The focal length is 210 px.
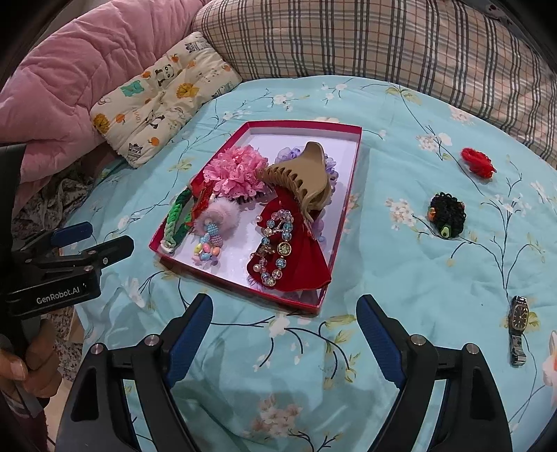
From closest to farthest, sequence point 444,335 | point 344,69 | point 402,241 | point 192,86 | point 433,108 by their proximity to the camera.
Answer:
1. point 444,335
2. point 402,241
3. point 433,108
4. point 344,69
5. point 192,86

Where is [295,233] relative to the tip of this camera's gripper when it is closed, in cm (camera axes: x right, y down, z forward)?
(1.0, -4.1, 5.2)

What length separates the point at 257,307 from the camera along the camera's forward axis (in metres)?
0.193

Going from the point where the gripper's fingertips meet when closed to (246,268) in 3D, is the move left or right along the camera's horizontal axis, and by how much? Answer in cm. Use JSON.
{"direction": "left", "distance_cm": 3.9}

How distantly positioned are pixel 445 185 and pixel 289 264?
266 mm

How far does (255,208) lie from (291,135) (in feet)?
0.572

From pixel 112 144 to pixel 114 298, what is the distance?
0.446 metres

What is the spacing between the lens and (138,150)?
423 millimetres

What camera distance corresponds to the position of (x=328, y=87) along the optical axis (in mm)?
386

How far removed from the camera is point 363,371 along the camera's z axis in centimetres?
14.4

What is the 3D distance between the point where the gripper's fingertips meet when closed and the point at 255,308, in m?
0.074

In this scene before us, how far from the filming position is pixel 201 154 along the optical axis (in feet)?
1.236

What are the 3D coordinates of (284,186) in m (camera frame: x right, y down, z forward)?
(0.002, -0.055, 0.225)

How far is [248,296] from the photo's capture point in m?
0.200

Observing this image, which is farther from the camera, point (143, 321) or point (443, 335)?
point (143, 321)

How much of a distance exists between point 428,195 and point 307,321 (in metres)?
0.230

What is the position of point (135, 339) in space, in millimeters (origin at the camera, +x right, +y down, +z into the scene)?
(-138, 94, 150)

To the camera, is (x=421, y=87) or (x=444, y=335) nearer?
(x=444, y=335)

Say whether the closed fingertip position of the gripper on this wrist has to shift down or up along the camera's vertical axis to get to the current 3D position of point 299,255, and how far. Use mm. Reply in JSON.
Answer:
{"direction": "up", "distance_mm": 23}

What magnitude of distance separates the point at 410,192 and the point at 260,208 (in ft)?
0.659

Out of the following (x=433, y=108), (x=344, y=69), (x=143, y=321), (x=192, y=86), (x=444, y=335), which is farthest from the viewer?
(x=192, y=86)

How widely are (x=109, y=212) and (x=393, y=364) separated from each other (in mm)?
501

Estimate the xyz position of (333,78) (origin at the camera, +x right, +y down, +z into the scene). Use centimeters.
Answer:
(12.0, -37.6, 39.2)

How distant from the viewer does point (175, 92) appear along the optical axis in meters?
0.461

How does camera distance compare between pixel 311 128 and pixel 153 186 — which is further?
pixel 153 186

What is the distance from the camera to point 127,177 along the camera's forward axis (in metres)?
0.417

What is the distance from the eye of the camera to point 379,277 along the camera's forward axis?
0.194 meters
